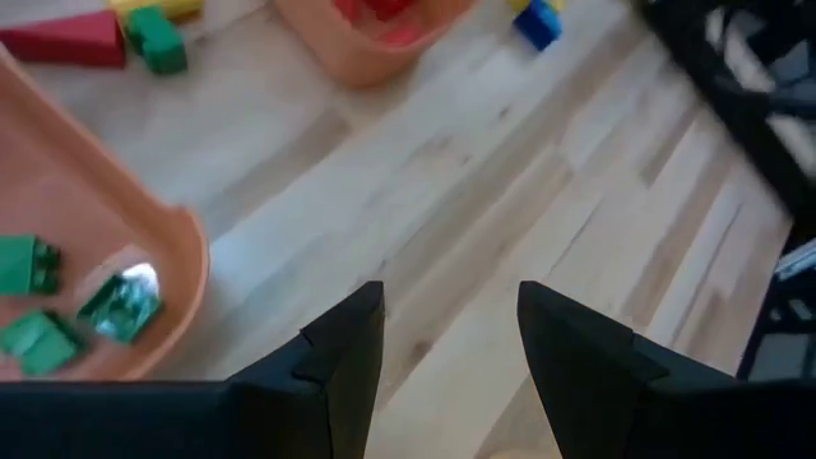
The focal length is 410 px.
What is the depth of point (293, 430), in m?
0.050
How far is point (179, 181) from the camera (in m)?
0.290
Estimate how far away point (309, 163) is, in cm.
33.2
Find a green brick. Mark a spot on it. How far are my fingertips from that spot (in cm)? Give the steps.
Where the fingertips would meet: pixel (450, 305), depth ≈ 11.0 cm
Green brick: pixel (29, 256), depth ≈ 22.2 cm
Ahead = object depth − fingertip depth = 22.2 − 11.0 = 11.2 cm
Right of the fingertips ≈ -21.8 cm
Down from the fingertips ≈ -0.6 cm
Total distance = √(ahead² + right² + down²) = √(11.2² + (-21.8)² + (-0.6)²) = 24.5 cm
